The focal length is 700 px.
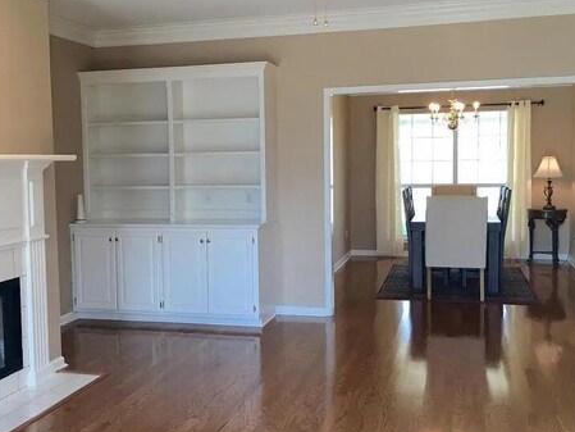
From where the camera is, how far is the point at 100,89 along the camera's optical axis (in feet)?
21.1

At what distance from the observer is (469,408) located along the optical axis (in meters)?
3.90

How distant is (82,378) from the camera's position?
14.5ft

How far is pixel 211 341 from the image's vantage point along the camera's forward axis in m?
5.41

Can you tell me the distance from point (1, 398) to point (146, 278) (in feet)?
6.80

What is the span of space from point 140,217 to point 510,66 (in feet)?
11.2

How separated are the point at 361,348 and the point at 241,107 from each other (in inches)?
96.3

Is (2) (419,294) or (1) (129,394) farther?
(2) (419,294)

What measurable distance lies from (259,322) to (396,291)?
2.00 meters

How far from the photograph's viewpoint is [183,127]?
6.41 m

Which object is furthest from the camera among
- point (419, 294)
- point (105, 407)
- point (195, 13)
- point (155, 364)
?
point (419, 294)

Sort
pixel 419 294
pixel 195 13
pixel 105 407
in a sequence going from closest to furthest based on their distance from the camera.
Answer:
1. pixel 105 407
2. pixel 195 13
3. pixel 419 294

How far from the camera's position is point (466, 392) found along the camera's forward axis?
4.16 meters

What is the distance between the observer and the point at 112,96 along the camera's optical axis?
6.49m

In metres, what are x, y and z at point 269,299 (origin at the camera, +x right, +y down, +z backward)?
(-0.16, 0.72, -6.11)

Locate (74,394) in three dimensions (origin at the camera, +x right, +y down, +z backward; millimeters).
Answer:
(-1273, 1067, -4149)

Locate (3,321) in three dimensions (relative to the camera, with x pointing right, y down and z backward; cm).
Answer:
(-169, 62, -410)

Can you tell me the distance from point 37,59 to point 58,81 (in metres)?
1.53

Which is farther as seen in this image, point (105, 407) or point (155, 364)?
point (155, 364)

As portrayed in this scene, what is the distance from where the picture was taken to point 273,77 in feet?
19.9

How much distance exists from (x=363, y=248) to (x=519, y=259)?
208 centimetres

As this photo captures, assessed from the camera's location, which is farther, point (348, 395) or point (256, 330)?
point (256, 330)

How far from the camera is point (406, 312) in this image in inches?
251
